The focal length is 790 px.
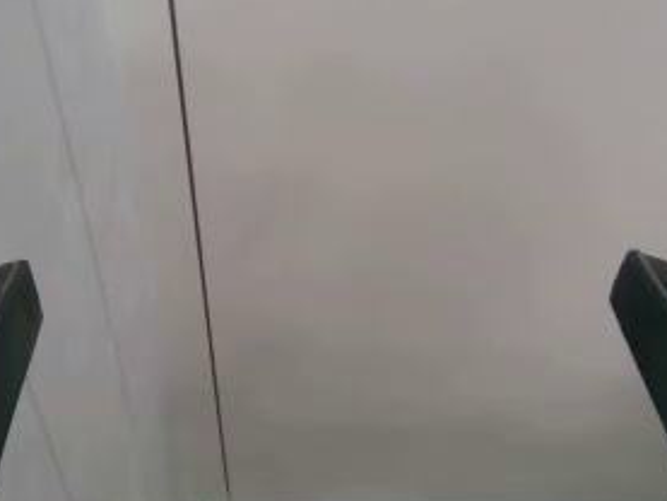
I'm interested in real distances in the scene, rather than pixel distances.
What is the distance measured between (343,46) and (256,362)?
0.24 m

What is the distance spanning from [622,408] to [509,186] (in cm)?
25.0

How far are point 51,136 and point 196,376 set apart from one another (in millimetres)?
295

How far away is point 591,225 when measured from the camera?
1.644ft

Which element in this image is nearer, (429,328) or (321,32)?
(321,32)

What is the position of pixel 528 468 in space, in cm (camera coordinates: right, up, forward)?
(16.6, -18.6, 67.0)

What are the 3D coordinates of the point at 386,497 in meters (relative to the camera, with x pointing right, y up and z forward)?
(0.047, -0.219, 0.685)

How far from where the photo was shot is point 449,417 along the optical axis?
24.22 inches

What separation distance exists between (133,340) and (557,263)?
0.897 ft

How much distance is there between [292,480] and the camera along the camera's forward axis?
0.66 metres

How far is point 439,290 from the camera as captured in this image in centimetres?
52.7

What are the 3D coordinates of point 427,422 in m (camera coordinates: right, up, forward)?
(0.073, -0.136, 0.618)

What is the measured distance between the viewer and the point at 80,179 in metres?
0.34

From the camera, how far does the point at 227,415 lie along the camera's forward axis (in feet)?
1.96

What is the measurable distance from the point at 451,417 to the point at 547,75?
0.948 feet

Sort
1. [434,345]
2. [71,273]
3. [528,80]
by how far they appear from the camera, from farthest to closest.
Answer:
[434,345] > [528,80] > [71,273]

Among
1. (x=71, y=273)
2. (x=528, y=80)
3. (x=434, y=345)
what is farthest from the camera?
(x=434, y=345)

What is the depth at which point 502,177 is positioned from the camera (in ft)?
1.55

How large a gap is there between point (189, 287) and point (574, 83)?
0.847ft

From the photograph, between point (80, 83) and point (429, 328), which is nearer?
point (80, 83)

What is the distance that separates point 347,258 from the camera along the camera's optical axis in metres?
0.50

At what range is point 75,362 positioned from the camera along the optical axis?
339 mm

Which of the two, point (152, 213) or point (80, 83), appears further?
point (152, 213)
